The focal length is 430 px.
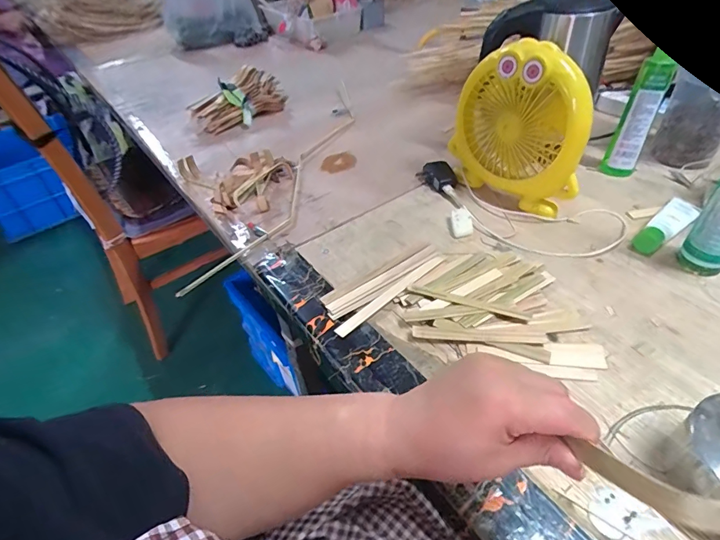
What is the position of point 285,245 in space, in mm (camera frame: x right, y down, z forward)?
(-106, -34, 606)

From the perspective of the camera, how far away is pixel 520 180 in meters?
0.629

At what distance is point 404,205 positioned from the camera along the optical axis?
0.681m

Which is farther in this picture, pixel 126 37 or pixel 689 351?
pixel 126 37

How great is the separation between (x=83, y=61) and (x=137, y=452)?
1355mm

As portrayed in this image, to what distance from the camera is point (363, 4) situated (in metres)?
1.699

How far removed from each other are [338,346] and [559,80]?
0.425 m

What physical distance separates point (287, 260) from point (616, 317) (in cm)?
41.1

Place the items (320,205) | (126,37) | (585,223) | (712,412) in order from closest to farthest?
1. (712,412)
2. (585,223)
3. (320,205)
4. (126,37)

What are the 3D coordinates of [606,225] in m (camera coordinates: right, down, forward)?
(0.351, -0.063, 0.605)

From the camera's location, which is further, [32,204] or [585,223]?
[32,204]

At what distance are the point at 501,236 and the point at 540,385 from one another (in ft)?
1.190

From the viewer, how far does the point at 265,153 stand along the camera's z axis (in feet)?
2.543

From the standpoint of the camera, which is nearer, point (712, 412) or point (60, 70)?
point (712, 412)

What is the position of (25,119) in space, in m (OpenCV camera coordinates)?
(-0.562, -0.254, 0.716)

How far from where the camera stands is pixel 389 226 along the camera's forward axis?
2.092 ft

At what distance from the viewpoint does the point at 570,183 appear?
0.595 m

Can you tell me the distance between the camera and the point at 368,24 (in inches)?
66.22

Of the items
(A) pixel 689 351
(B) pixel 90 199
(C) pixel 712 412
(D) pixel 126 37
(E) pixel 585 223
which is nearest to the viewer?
(C) pixel 712 412

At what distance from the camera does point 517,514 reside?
341mm

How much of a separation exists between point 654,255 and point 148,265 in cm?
110.6

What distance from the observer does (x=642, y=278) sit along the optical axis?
528 mm

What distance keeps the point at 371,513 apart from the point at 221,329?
1.068 m
